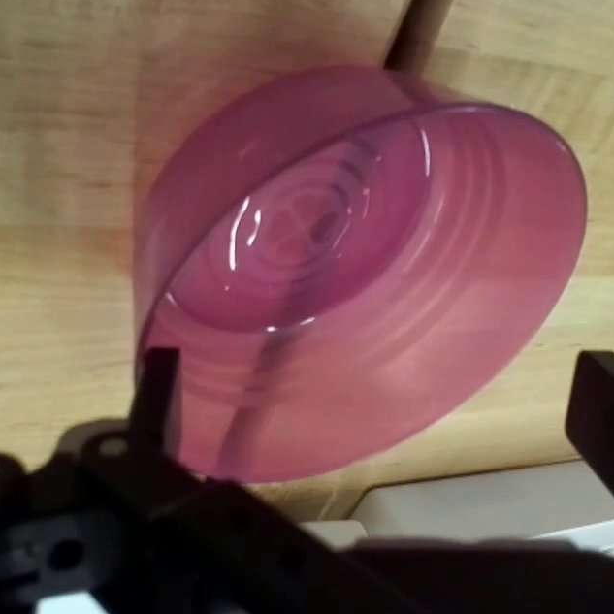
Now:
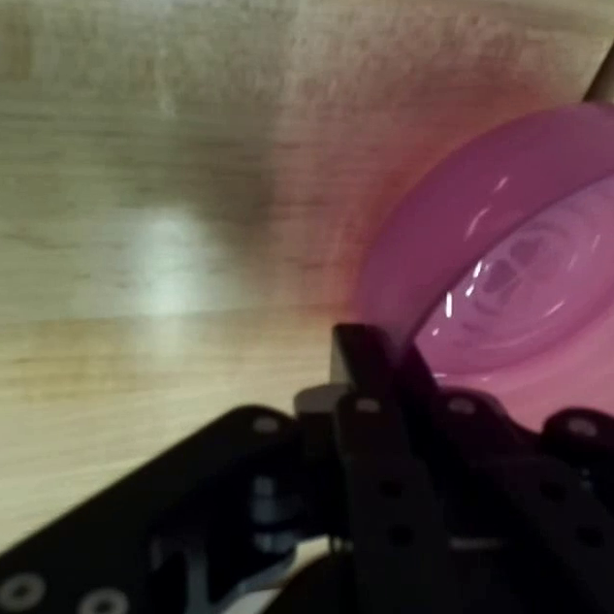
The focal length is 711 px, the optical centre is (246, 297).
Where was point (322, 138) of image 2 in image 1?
[81, 39]
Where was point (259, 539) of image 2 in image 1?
on the gripper
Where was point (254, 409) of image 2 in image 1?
on the gripper
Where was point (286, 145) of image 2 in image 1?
[38, 44]
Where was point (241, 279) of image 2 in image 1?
[14, 192]
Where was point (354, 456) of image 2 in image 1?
on the gripper
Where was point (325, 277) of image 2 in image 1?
[117, 199]
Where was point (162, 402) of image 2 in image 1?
out of view
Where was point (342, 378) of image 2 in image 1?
on the gripper
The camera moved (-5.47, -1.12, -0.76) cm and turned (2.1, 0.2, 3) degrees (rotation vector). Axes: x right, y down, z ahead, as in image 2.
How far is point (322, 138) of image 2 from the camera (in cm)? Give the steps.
Same point in image 1: (81, 39)
Lens distortion: small
Corrected for the turn = (81, 39) rotated by (-2.1, -0.2, -3) degrees = (68, 77)
Shift in x = 68 − 322 = -254 px
Pixels from centre = 68 − 246 = -178 px
Depth = (focal length × move right − pixels from centre × move ahead) / shift = (711 × (-5.47) − (-178) × (-0.76)) / (-254) = (-3889.17 − 135.28) / (-254) = -4024.45 / (-254) = 15.8 cm
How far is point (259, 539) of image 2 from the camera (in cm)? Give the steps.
Same point in image 1: it moves with the camera, so can't triangulate
Depth by eye ≈ 12.2 cm
